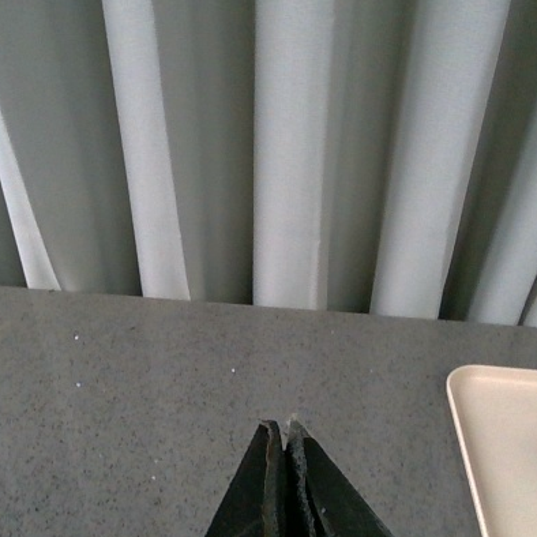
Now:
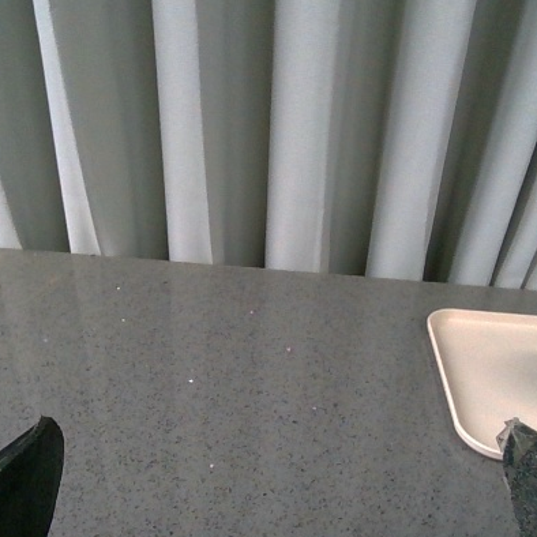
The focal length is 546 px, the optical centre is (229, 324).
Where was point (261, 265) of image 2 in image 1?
[247, 300]
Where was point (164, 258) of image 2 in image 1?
[135, 293]
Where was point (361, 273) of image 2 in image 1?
[365, 309]
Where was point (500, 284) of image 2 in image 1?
[532, 322]
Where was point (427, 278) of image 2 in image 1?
[444, 316]
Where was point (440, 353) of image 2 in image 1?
[464, 429]
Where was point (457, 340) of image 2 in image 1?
[483, 408]
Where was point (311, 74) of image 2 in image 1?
[301, 79]
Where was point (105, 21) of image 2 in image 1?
[44, 16]
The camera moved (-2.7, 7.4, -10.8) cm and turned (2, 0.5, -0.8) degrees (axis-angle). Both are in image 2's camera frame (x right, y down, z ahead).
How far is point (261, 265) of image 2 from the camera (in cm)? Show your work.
Same point in image 1: (247, 300)
Lens distortion: small
Corrected for the turn = (247, 300) rotated by (-2, -0.5, 0.8) degrees = (242, 319)
Parallax in y = 319 − 265 = 54 px
Pixels from centre = 319 − 324 = -5 px
Depth = (focal length × move down − pixels from centre × move ahead) / parallax = (546 × 7.4 − (-5) × (-10.8)) / 54 = (4040.4 − 54) / 54 = 3986.4 / 54 = 73.8 cm
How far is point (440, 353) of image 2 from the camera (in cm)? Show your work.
Same point in image 1: (464, 429)
Lens distortion: small
Corrected for the turn = (464, 429) rotated by (-2, -0.5, 0.8) degrees = (458, 452)
Parallax in y = 452 − 353 = 99 px
Pixels from centre = 452 − 324 = 128 px
Depth = (focal length × move down − pixels from centre × move ahead) / parallax = (546 × 7.4 − 128 × (-10.8)) / 99 = (4040.4 − (-1382.4)) / 99 = 5422.8 / 99 = 54.8 cm
